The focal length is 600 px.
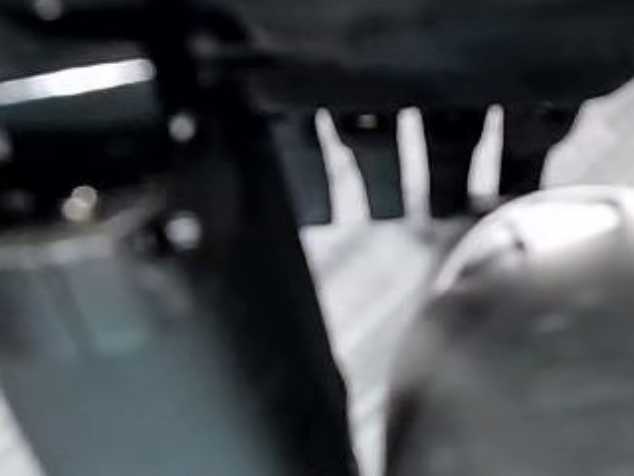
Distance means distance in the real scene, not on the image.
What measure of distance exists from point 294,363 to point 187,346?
0.014 m

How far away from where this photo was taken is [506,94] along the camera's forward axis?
6.8 centimetres

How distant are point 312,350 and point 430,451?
31mm

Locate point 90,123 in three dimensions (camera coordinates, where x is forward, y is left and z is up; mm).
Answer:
(60, 20, 10)

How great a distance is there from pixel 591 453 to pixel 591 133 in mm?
589

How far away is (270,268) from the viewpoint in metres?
0.066

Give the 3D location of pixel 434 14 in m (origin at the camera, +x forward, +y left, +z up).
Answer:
(0.052, -0.010, 0.020)

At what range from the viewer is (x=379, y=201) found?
0.141 meters

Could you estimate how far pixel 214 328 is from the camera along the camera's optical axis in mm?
60

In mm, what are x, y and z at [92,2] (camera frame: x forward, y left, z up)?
(56, 19, 20)

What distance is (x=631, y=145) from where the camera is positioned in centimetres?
57.7

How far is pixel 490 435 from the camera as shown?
3.36 inches

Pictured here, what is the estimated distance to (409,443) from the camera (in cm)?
9.5

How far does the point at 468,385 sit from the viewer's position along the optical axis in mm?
94

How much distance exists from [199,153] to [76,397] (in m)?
0.026

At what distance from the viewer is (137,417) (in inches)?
2.51

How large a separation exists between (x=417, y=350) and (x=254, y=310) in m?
0.059

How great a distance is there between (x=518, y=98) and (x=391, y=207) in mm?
72
